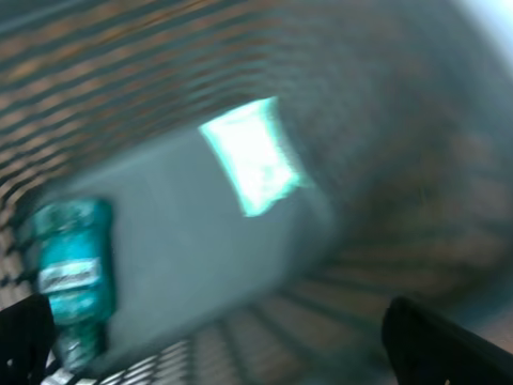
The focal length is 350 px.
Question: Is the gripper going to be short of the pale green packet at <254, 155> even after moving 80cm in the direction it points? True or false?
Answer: false

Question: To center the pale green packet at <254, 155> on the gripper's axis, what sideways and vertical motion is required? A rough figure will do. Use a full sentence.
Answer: The alignment correction needed for the pale green packet at <254, 155> in the end effector's frame is 5cm right and 8cm down.

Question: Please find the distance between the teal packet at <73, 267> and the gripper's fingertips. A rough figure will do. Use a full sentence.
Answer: From the fingertips, the distance to the teal packet at <73, 267> comes to 31cm.

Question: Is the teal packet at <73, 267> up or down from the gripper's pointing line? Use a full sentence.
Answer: In gripper coordinates, the vertical direction toward the teal packet at <73, 267> is down.

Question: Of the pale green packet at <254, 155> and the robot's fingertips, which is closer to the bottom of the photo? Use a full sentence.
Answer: The robot's fingertips are closer to the bottom edge than the pale green packet at <254, 155>.

